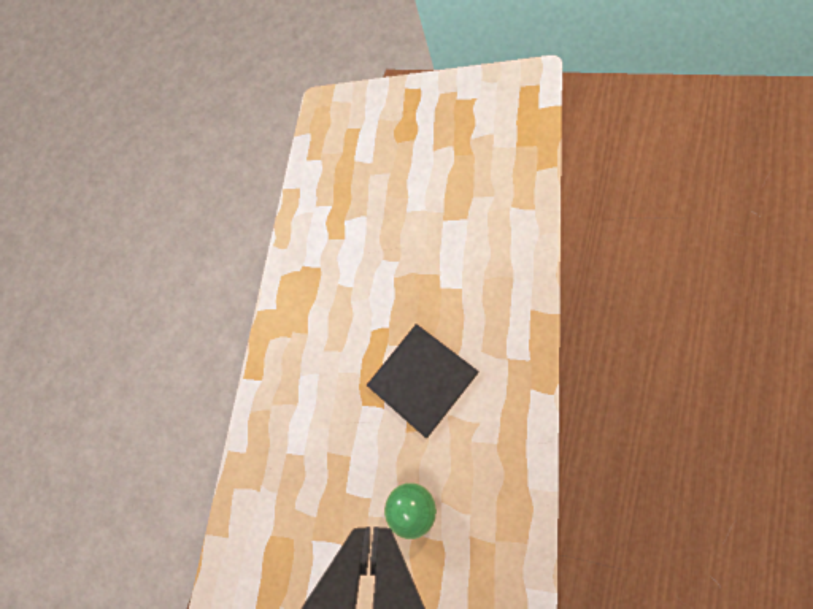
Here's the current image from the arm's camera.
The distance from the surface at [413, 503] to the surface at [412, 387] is 103 mm.
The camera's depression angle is 65°.
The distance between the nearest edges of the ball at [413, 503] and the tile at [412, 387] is 39 mm.
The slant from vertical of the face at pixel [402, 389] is 90°.
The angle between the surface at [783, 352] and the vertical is 90°.
